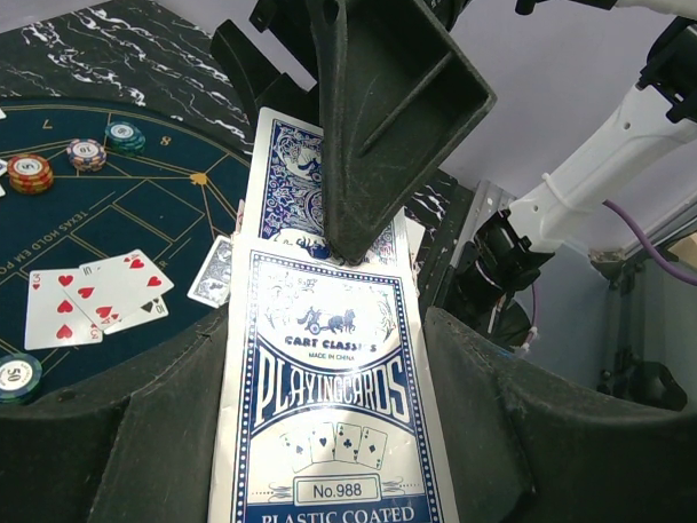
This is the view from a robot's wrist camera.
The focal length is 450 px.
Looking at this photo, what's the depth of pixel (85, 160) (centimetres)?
52.8 cm
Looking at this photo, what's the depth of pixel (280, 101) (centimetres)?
21.0 cm
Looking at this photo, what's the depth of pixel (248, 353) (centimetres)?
12.2 cm
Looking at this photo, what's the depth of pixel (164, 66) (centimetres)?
72.2 cm
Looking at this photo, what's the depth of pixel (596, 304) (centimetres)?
75.7 cm
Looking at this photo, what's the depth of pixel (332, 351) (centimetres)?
13.3 cm
